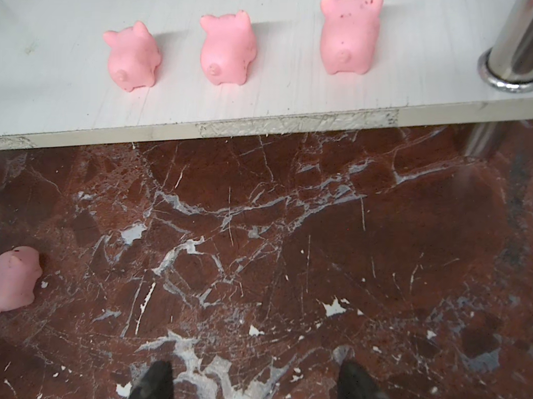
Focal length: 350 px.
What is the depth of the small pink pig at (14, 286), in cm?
24.4
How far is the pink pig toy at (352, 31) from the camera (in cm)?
18.4
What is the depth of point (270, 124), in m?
0.205
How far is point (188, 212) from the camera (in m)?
0.263
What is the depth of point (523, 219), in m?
0.200
